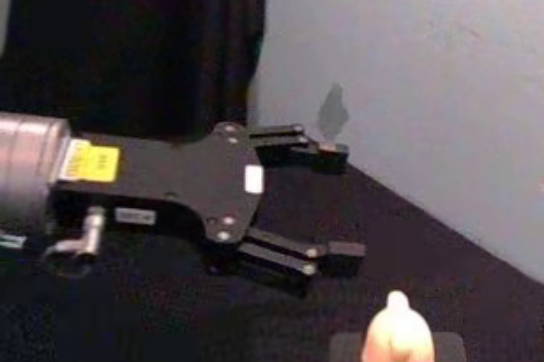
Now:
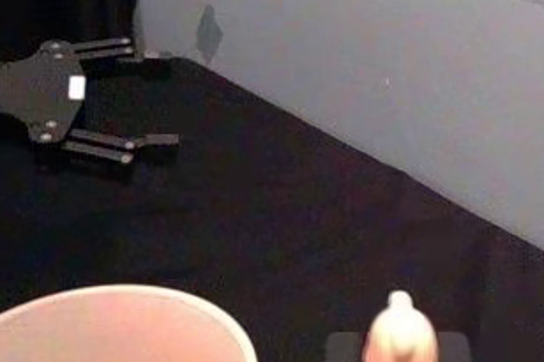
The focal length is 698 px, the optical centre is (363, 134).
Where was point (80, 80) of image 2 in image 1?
[256, 170]
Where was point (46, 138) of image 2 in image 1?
[224, 237]
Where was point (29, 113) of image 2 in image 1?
[205, 206]
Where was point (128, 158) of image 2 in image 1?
[310, 268]
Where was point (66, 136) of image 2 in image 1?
[244, 237]
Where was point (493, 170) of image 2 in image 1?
out of view
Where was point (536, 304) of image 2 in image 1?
out of view
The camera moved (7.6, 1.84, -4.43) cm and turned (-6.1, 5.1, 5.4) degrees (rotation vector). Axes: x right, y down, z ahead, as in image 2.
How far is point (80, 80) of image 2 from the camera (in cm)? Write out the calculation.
Same point in image 1: (256, 170)
Lens distortion: small
Without the rotation = (256, 170) rotated by (6.1, -5.1, -5.4) degrees = (192, 109)
Disparity in x = 192 − 80 = 112 px
Pixels from centre = 192 − 363 = -171 px
Depth = (focal length × move right − pixels from centre × move ahead) / disparity = (698 × 7.6 − (-171) × (-4.43)) / 112 = (5304.8 − 757.53) / 112 = 4547.27 / 112 = 40.6 cm
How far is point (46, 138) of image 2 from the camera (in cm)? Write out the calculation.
Same point in image 1: (224, 237)
Lens distortion: small
Without the rotation = (224, 237) rotated by (6.1, -5.1, -5.4) degrees = (167, 179)
Disparity in x = 167 − 46 = 121 px
Pixels from centre = 167 − 363 = -196 px
Depth = (focal length × move right − pixels from centre × move ahead) / disparity = (698 × 7.6 − (-196) × (-4.43)) / 121 = (5304.8 − 868.28) / 121 = 4436.52 / 121 = 36.7 cm
